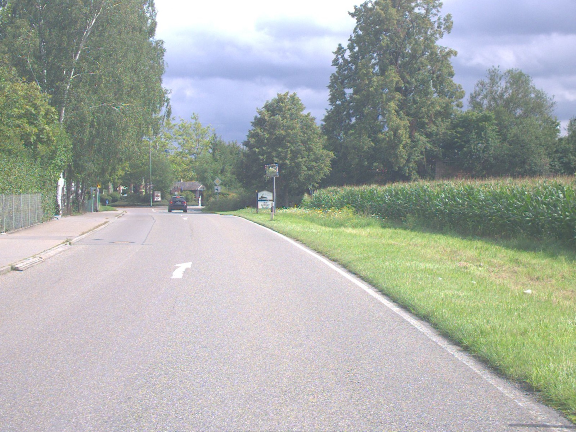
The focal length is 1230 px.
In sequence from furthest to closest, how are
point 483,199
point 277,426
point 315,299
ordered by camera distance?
1. point 483,199
2. point 315,299
3. point 277,426

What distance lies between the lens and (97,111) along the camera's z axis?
2566 inches

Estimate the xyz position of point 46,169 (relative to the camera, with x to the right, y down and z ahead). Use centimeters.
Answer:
(-962, -183, 4897)

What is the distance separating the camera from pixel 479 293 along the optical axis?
1837 centimetres

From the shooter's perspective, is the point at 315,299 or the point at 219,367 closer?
the point at 219,367

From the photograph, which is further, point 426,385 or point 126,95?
point 126,95

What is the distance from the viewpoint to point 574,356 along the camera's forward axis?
11052 millimetres

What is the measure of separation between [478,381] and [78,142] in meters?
47.2

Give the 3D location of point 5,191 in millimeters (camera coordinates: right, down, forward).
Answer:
(-8942, -774, 38895)

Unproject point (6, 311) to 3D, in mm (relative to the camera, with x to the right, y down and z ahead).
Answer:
(-3701, 1248, 16196)

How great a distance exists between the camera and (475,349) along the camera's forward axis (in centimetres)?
1189

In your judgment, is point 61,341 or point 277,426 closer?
point 277,426

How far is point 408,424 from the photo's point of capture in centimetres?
827

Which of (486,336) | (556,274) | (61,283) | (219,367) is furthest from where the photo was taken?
(556,274)

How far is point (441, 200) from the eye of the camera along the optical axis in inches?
2023

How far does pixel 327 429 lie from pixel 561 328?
6.02 m

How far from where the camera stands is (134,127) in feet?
221

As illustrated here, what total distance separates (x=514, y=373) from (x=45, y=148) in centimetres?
3931

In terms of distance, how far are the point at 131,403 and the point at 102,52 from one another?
58.8 meters

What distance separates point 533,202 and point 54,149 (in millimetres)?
21453

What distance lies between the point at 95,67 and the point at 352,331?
53.7m

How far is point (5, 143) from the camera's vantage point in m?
39.8

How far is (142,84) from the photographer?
6971 centimetres
